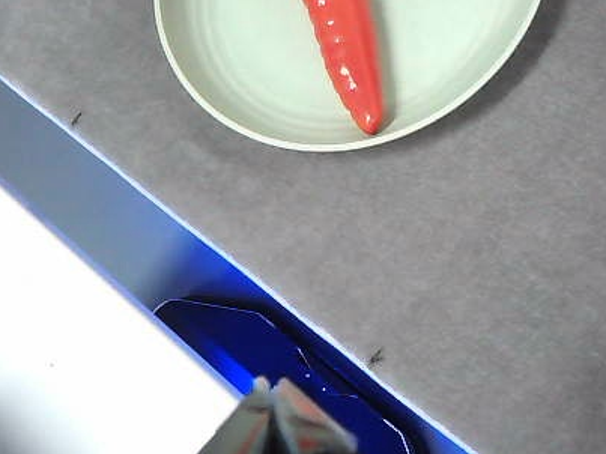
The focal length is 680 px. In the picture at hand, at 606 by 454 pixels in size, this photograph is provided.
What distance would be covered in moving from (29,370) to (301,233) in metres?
0.166

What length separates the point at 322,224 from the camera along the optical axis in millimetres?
348

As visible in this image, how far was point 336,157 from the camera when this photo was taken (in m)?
0.354

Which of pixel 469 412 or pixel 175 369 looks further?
pixel 175 369

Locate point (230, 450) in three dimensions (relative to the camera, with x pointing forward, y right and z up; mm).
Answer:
(99, -11, -33)

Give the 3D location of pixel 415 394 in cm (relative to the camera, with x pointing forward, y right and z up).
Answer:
(31.8, 5.3, -7.9)

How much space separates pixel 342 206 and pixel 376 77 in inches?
2.56

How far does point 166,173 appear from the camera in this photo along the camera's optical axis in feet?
1.220

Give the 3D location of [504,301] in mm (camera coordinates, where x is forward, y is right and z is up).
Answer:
(319, 94, -35)

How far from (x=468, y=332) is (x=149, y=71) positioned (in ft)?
0.741

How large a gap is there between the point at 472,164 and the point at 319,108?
0.270 feet

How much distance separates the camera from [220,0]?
1.268ft

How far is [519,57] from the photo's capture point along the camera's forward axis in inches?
13.61

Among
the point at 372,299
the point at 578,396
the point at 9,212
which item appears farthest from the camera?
the point at 9,212

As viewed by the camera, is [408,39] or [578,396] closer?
[578,396]

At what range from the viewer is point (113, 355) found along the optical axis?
1.148 feet

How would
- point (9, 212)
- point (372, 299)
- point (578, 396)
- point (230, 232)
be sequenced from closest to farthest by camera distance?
point (578, 396)
point (372, 299)
point (230, 232)
point (9, 212)

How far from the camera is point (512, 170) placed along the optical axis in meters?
0.333

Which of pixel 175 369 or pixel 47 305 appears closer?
pixel 175 369

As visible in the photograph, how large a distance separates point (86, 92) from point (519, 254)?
0.832 feet

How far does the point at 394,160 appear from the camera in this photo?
347 millimetres

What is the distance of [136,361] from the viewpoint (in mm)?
346

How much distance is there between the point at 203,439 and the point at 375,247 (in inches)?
5.06
